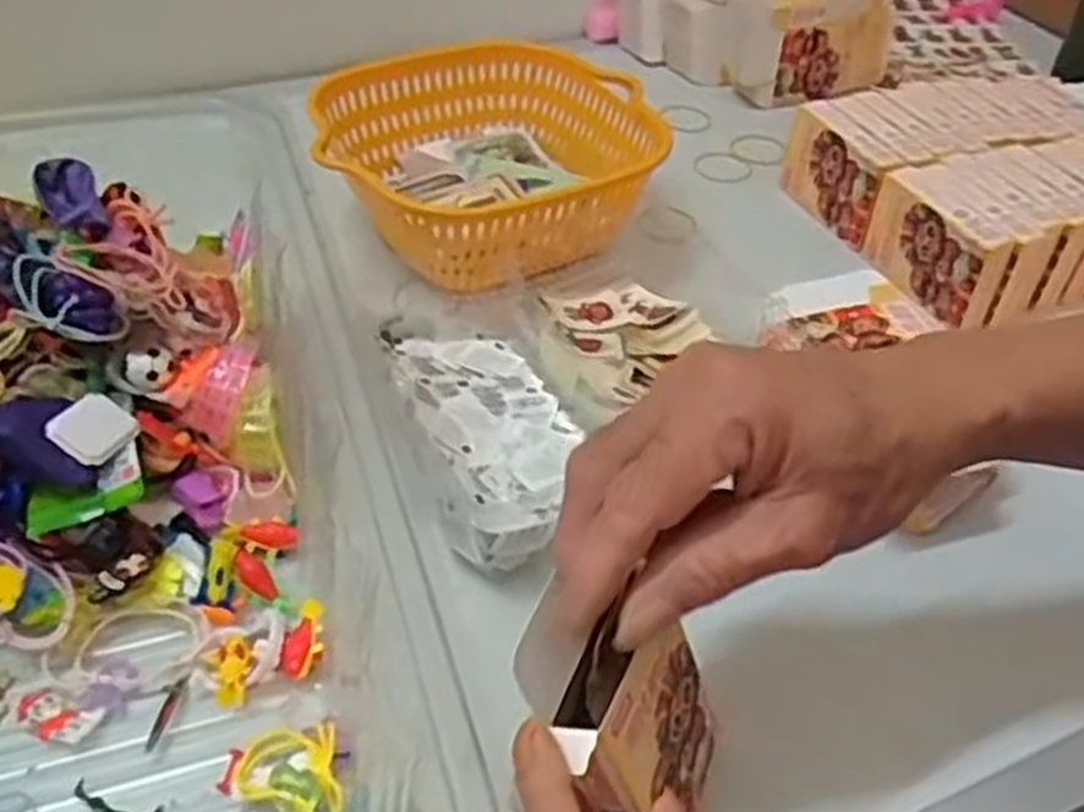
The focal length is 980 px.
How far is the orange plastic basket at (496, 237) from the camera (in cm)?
64.2
